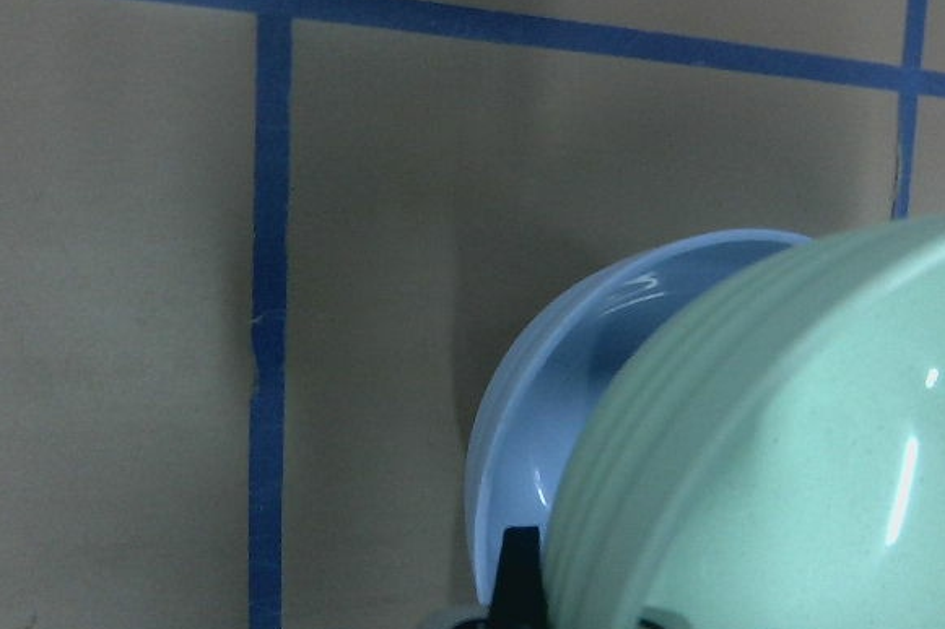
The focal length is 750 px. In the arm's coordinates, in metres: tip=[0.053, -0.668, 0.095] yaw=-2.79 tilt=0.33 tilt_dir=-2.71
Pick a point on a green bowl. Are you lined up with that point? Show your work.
Green bowl: at (786, 468)
Going straight down, the gripper lands at: (433, 457)
Gap right in the picture ≈ 0.053 m
Gap up in the picture ≈ 0.020 m
Picture right, in the arm's axes = (cos(yaw), sin(yaw)) = (cos(-2.79), sin(-2.79)) = (-0.939, -0.344)
Picture up, in the arm's axes = (-sin(yaw), cos(yaw)) = (0.344, -0.939)
Move = gap right × picture right + gap up × picture up = 0.053 × (-0.939, -0.344) + 0.020 × (0.344, -0.939) = (-0.043, -0.037) m
New position = tip + move = (0.053, -0.668) + (-0.043, -0.037) = (0.010, -0.705) m
Distance to move = √((-0.043)² + (-0.037)²) = 0.057 m
Lined up (within 0.02 m)? 0.057 ≥ 0.02, so no
